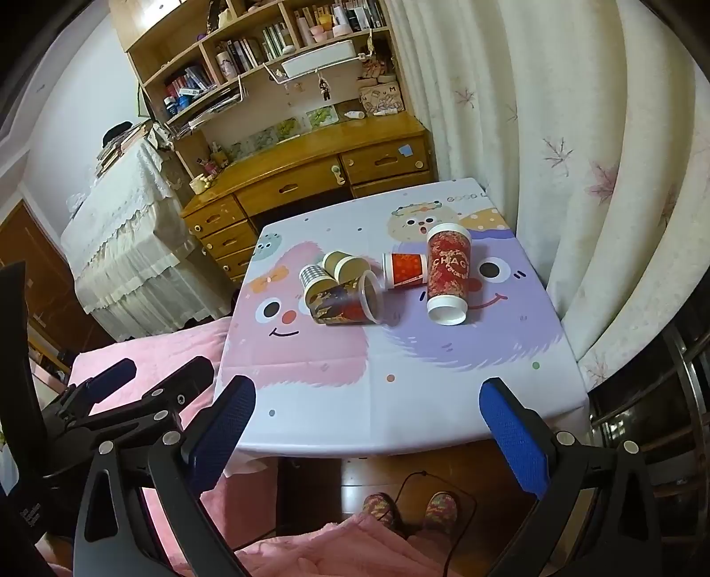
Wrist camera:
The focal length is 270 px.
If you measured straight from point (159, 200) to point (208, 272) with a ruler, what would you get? 54.2 cm
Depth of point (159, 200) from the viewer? 107.6 cm
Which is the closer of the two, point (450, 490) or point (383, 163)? point (450, 490)
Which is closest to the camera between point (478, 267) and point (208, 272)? point (478, 267)
